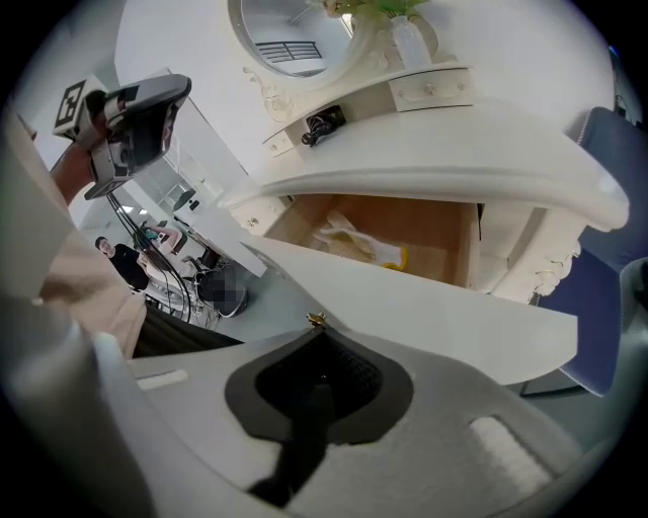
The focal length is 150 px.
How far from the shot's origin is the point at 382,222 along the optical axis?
0.894 feet

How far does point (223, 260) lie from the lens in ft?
6.181

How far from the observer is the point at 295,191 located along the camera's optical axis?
227 millimetres

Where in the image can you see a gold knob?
[316, 320]

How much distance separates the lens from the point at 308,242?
0.328 m

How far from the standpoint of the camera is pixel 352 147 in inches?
7.79

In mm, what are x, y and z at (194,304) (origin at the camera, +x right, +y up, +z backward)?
(-1441, -541, -1369)

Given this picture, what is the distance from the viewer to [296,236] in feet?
1.073

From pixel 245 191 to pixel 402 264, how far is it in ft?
1.391

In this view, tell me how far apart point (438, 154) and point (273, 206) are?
13.43 inches

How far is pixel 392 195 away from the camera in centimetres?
12.7

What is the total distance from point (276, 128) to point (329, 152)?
0.414 meters

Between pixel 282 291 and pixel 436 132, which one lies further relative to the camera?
pixel 282 291

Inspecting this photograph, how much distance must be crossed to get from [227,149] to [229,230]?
62.9 cm

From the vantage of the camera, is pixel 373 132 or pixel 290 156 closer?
pixel 373 132

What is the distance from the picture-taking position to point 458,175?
8.0cm

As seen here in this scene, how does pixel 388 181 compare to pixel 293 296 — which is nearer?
pixel 388 181

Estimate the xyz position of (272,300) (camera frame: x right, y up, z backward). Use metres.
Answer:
(-0.400, -0.356, -1.139)
